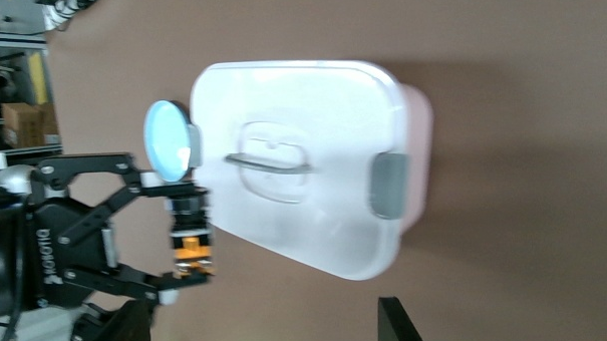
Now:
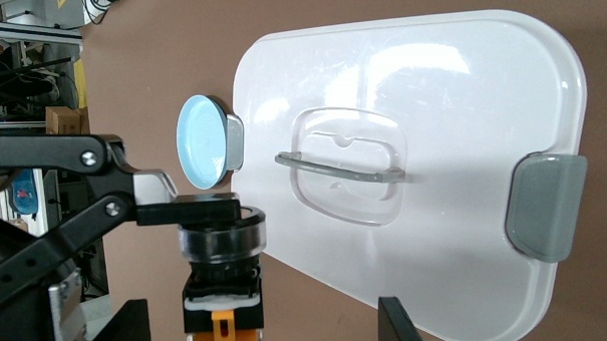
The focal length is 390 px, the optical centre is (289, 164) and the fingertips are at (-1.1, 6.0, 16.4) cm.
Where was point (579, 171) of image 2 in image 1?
[405, 164]
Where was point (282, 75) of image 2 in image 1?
[229, 95]
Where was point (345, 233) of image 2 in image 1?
[274, 209]
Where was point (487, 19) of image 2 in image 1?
[350, 67]
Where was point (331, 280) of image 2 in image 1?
[267, 243]
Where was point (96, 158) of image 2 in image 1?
[125, 166]
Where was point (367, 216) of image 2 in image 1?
[289, 197]
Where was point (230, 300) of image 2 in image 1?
[194, 231]
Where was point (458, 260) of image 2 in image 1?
[342, 223]
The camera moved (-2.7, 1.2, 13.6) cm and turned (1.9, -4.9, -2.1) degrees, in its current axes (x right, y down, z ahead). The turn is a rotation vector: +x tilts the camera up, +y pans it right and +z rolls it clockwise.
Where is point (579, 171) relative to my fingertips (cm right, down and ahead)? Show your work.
In image 1: (405, 164)
Lens distortion: small
Without the rotation = (405, 164) rotated by (-1.9, 4.9, 2.1) degrees = (442, 182)
Disparity in x = 442 − 579 = -137 px
Pixels from centre = 442 − 289 = 153 px
Depth = (focal length × move right − pixels from centre × move ahead) ÷ disparity = (390 × (-2.7) − 153 × 13.6) ÷ (-137) = (-1053 − 2080.8) ÷ (-137) = -3133.8 ÷ (-137) = 22.9 cm
Right of the camera ≈ 17.3 cm
Down from the camera ≈ 0.4 cm
Offset = (right, down, depth) − fingertips = (17.3, 0.4, 22.9) − (-1.1, 6.0, 16.4) = (18.4, -5.6, 6.5) cm
Would closing now pinch that exact spot? no
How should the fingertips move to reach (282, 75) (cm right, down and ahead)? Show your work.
In image 1: (229, 95)
Lens distortion: small
Without the rotation = (229, 95) rotated by (-1.9, 4.9, 2.1) degrees = (265, 107)
Disparity in y = 107 − 75 = 32 px
Pixels from centre = 107 − 164 = -57 px
Depth = (focal length × move down − pixels from centre × move ahead) ÷ disparity = (390 × 1.2 − (-57) × 13.6) ÷ 32 = (468 − (-775.2)) ÷ 32 = 1243.2 ÷ 32 = 38.9 cm
Right of the camera = (x − centre x) × depth ÷ focal length = (282 − 289) × 38.9 ÷ 390 = -0.7 cm
Down from the camera = (y − centre y) × depth ÷ focal length = (75 − 164) × 38.9 ÷ 390 = -8.9 cm
Offset = (right, down, depth) − fingertips = (-0.7, -8.9, 38.9) − (-1.1, 6.0, 16.4) = (0.4, -14.9, 22.5) cm
Would closing now pinch that exact spot? no
